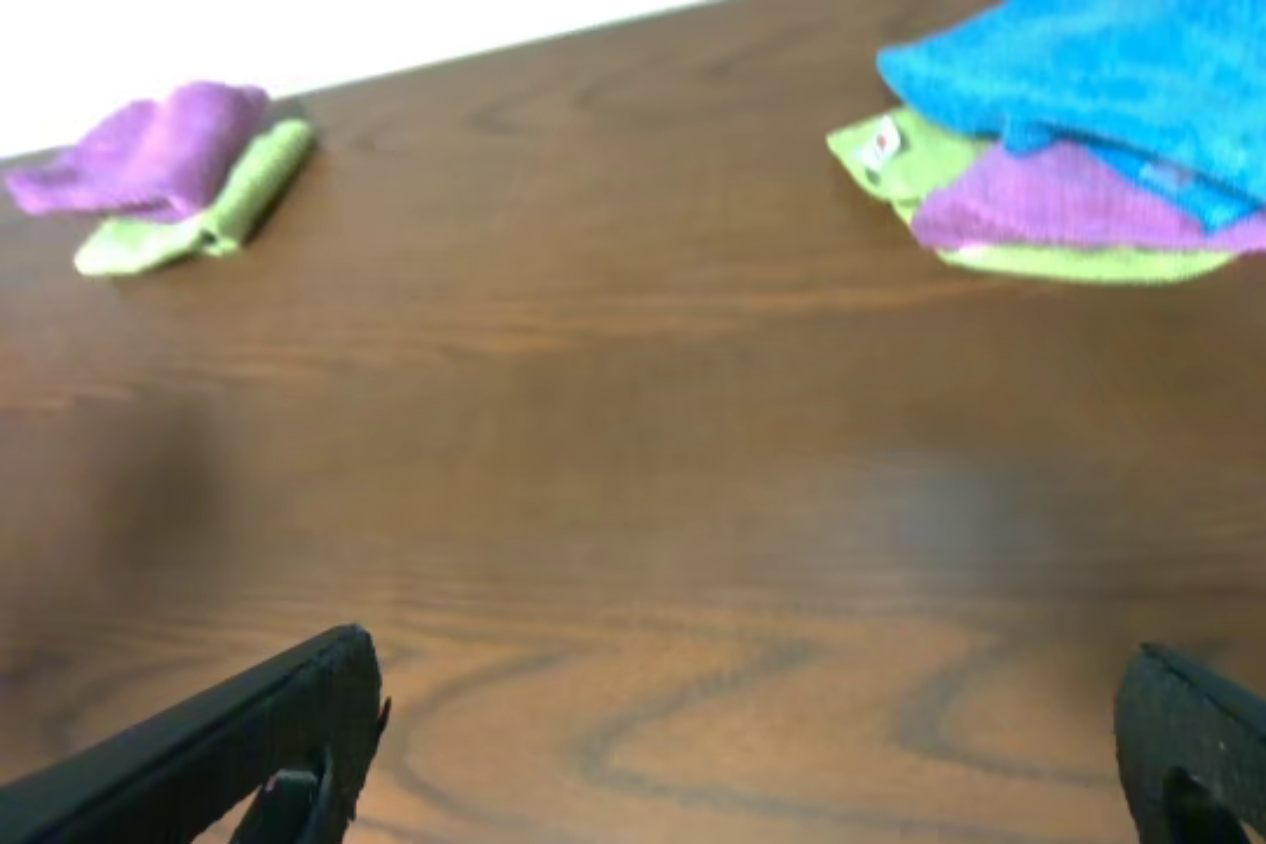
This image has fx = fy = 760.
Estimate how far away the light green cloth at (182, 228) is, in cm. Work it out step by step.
True size ≈ 18.7 cm
Edges: (98, 276), (298, 164)
Apparent size = sqrt((298 - 98)^2 + (276 - 164)^2) = 229 px
Depth = focal length * true size / apparent size = 760 * 18.7 / 229 = 62.1 cm
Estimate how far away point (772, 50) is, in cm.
55.7
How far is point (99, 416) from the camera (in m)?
0.53
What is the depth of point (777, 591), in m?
0.34
